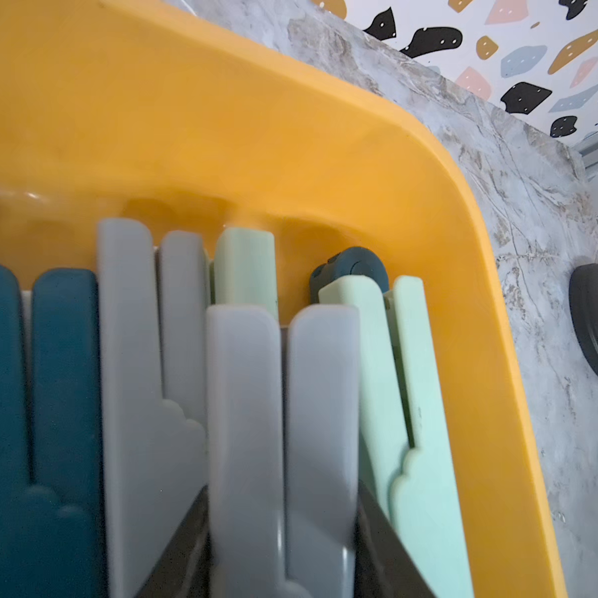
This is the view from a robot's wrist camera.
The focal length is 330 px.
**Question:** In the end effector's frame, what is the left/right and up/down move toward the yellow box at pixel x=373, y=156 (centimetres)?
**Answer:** 3.6 centimetres to the right, 8.0 centimetres up

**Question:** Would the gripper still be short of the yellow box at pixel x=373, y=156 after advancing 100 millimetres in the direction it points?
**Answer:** no

